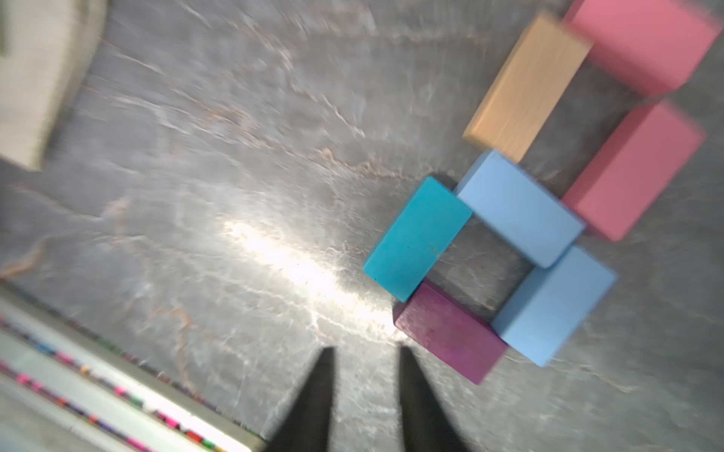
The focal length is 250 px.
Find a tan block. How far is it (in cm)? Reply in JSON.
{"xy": [527, 85], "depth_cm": 12.4}
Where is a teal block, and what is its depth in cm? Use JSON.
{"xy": [417, 238], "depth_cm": 13.5}
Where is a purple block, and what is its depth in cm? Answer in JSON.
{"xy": [450, 332], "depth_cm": 14.2}
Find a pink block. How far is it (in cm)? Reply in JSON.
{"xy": [643, 43], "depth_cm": 11.9}
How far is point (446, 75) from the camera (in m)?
0.138
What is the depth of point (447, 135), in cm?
14.2
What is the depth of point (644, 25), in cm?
11.8
